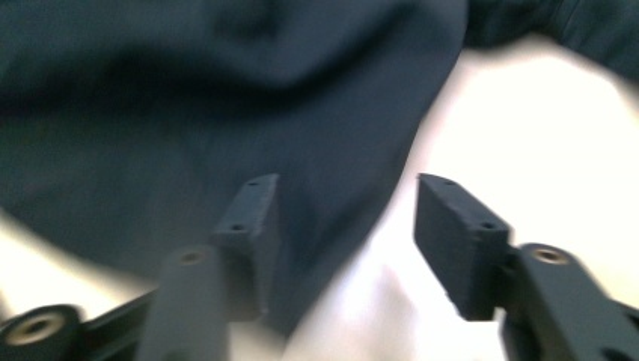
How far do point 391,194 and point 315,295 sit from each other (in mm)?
52

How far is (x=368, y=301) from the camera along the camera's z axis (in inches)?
4.76

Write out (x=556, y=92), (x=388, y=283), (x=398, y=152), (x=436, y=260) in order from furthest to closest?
1. (x=556, y=92)
2. (x=398, y=152)
3. (x=388, y=283)
4. (x=436, y=260)

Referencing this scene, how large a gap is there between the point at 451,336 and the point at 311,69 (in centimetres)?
13.8

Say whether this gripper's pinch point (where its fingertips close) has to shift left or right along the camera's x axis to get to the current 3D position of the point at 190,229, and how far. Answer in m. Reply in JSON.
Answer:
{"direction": "left", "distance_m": 0.063}

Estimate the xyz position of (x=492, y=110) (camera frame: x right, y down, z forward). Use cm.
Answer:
(9.2, -3.7, 17.4)

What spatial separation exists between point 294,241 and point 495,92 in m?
0.14

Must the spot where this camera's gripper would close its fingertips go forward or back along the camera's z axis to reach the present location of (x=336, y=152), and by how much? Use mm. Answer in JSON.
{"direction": "forward", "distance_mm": 47}

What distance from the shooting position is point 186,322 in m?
0.05

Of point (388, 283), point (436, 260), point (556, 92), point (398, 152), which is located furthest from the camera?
point (556, 92)

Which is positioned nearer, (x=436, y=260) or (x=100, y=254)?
(x=436, y=260)

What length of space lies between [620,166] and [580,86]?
5.6cm

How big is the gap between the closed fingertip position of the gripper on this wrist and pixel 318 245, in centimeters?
2.2

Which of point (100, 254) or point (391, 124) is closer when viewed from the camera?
point (100, 254)

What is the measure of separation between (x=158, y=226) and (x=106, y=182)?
0.141 ft

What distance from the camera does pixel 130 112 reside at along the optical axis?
171 mm

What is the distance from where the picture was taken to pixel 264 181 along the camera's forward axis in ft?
0.32

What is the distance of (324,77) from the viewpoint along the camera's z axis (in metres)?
0.18

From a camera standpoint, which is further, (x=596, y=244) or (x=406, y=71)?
(x=406, y=71)

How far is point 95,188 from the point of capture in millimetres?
154

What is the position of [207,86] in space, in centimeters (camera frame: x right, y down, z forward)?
(-5.8, -4.9, 17.1)

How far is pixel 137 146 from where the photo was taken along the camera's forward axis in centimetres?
16.8

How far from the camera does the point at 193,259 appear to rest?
0.07 m

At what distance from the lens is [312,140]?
0.17 meters

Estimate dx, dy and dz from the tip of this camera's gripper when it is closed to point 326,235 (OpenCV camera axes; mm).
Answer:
(-6, 14, 11)

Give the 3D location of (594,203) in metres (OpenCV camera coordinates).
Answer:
(0.121, 0.010, 0.142)

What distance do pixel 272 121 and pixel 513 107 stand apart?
129mm
